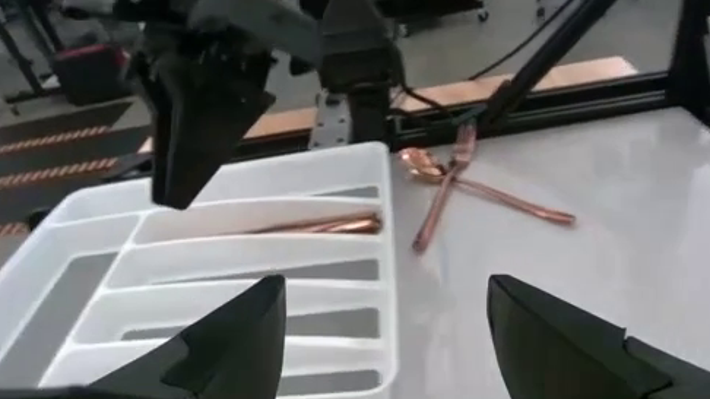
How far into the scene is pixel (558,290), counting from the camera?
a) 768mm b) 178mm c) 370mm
c
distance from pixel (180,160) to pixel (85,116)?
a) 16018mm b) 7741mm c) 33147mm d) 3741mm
d
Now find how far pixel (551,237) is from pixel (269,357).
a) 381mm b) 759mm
a
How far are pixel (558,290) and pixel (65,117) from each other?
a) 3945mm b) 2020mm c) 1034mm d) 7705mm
a
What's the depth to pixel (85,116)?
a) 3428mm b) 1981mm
a
